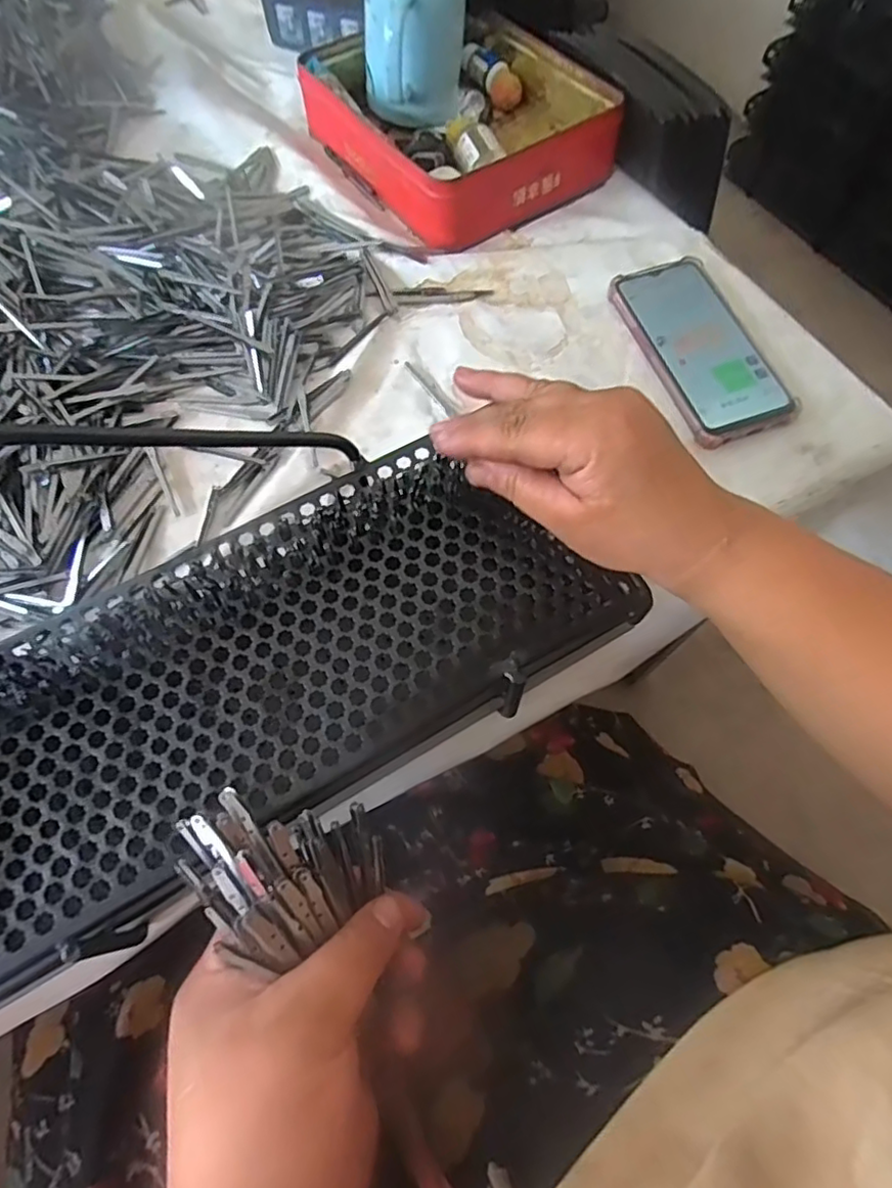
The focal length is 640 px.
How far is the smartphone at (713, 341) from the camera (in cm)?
47.9
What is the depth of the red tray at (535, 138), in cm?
57.0
